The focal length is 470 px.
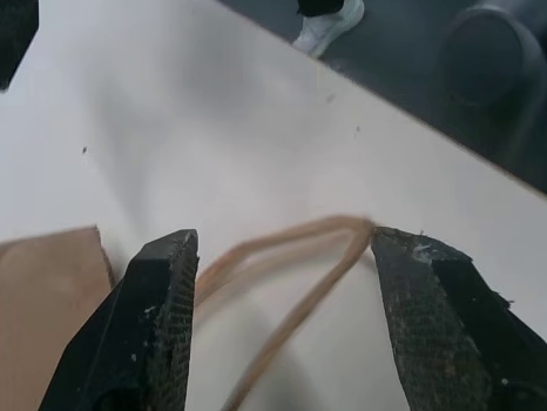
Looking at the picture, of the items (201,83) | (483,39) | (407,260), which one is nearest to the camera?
(407,260)

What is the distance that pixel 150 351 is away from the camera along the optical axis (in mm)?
62

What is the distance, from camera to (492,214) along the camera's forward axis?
0.125 meters

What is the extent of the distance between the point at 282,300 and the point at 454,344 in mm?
80

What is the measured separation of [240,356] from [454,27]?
27.2 centimetres

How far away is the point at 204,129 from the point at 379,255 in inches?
4.85

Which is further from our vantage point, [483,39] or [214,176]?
[483,39]

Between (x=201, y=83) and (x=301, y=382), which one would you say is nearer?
(x=301, y=382)

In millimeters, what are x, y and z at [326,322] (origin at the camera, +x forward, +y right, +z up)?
(132, 15, -33)

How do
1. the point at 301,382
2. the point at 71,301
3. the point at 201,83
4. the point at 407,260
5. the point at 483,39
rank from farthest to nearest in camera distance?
1. the point at 483,39
2. the point at 201,83
3. the point at 71,301
4. the point at 301,382
5. the point at 407,260

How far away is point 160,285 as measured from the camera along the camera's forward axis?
0.239 ft

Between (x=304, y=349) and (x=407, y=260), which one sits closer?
(x=407, y=260)

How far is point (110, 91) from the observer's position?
279 mm

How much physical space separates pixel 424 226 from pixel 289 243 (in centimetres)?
4.3

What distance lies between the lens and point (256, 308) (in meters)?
0.146

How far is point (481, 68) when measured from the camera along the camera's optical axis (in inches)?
11.91

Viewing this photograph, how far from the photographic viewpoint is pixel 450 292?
0.232ft

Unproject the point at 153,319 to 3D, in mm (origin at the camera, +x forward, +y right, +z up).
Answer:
(66, -17, -17)

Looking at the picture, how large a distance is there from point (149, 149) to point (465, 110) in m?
0.216

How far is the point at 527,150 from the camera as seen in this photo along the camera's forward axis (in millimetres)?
306

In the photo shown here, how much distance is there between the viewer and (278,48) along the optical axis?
213 mm

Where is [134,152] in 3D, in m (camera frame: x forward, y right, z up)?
(0.232, -0.071, 0.027)

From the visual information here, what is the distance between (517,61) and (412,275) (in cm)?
25.7
